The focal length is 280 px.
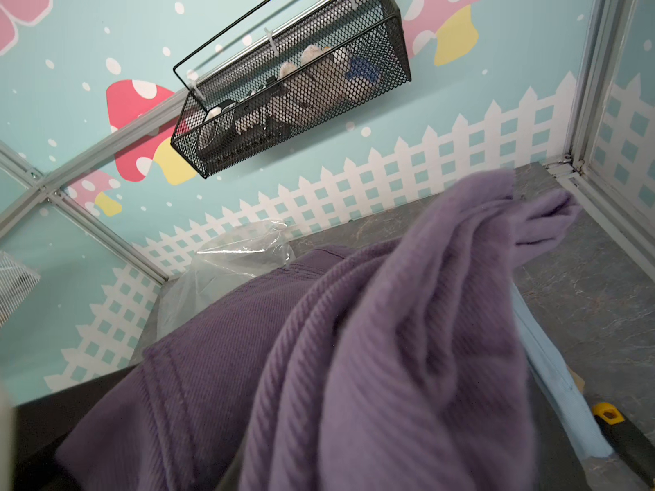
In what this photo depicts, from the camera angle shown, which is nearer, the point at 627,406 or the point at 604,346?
the point at 627,406

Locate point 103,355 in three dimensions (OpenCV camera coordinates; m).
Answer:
(-0.626, 0.287, 0.722)

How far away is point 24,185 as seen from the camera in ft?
2.038

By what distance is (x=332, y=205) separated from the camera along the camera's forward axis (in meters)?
0.744

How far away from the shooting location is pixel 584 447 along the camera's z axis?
0.292 meters

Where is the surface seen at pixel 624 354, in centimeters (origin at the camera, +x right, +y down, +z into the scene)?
(38.9, 13.3, 40.2)

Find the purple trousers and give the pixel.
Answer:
[384,341]

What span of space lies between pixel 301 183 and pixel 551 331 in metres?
0.542

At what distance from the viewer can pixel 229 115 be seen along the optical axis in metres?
0.397

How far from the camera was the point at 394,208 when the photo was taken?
0.715m

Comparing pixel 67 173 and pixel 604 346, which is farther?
pixel 67 173

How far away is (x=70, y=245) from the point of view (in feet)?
2.281

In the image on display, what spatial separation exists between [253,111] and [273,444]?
0.410 meters

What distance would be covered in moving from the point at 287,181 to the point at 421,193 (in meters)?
0.344

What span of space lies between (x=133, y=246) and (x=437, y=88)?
3.100 feet

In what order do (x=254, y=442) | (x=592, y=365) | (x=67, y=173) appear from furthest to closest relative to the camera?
1. (x=67, y=173)
2. (x=592, y=365)
3. (x=254, y=442)

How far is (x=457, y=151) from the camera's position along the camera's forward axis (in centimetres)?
64.7

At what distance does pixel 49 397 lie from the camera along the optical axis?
0.094 meters
